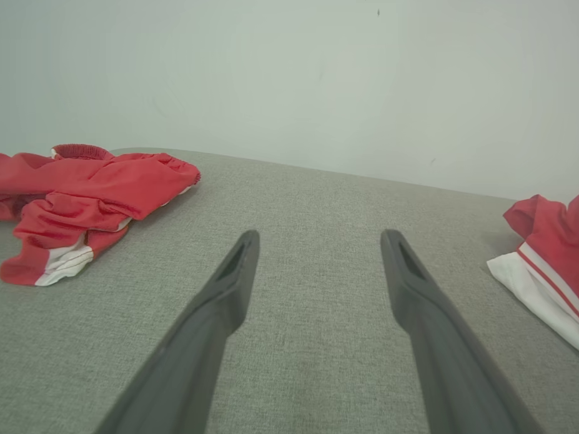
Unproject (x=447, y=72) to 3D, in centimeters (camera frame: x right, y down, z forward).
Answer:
(30.0, -27.6, 55.1)

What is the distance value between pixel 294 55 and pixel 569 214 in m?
0.501

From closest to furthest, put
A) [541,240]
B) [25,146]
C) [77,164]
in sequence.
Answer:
[541,240] → [77,164] → [25,146]

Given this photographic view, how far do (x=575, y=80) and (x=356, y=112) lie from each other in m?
0.432

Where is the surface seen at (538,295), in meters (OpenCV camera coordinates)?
(0.223, 0.070, 0.242)

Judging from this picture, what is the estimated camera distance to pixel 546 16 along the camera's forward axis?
0.489 metres

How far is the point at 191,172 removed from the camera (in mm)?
345

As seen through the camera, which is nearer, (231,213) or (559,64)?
(231,213)

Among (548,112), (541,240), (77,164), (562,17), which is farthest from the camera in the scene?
(548,112)

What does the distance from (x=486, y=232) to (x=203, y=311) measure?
377mm

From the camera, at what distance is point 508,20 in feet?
1.641

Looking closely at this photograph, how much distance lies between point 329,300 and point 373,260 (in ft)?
0.225

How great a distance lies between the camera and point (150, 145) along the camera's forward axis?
2.217 ft

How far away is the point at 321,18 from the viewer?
53.7 centimetres

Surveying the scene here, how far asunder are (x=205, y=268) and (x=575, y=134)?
2.536 feet

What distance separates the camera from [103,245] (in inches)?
10.33

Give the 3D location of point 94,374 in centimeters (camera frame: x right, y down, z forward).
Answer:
(-11.9, 9.6, 18.3)

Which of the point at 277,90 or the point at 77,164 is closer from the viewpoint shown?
the point at 77,164

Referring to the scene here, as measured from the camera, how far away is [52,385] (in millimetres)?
176

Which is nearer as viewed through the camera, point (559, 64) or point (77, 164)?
point (77, 164)

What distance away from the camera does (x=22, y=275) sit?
23.2 cm

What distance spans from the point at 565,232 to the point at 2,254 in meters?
0.501

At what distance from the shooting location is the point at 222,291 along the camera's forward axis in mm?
81
